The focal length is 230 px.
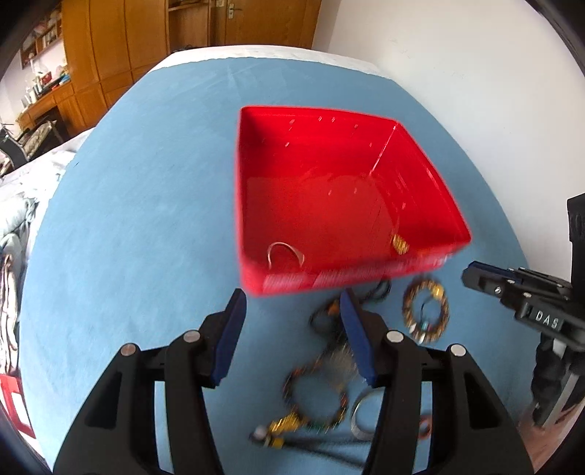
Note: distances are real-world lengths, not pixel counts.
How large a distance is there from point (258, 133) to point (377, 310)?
0.275 m

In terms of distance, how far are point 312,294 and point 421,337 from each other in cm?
13.1

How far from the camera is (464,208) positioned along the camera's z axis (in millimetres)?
331

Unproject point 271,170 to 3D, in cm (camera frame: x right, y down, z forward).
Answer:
(-2.8, -9.5, 29.3)

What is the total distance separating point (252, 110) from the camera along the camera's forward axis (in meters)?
0.261

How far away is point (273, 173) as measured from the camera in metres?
0.290

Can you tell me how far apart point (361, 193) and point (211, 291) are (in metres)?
0.226

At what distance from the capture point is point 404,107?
54.0 centimetres

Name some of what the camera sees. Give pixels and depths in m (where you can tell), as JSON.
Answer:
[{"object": "blue cloth", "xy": [128, 219], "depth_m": 0.224}, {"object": "silver bangle", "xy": [285, 252]}, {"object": "silver ring band", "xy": [360, 417]}, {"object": "white wall", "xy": [457, 55]}, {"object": "brown beaded bracelet", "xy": [426, 311]}, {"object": "red plastic box", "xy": [256, 183], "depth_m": 0.277}]

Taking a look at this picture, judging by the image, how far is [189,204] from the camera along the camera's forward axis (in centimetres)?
24.8

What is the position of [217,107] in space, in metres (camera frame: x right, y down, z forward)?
(-0.146, -0.260, 0.369)

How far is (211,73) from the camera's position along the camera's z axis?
1.558 feet

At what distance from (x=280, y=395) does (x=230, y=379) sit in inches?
1.80

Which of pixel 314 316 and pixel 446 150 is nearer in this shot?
pixel 314 316

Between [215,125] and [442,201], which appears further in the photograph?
[215,125]

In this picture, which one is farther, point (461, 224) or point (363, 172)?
point (363, 172)

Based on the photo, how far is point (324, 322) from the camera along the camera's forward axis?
20.3 centimetres

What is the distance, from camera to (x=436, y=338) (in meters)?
0.197
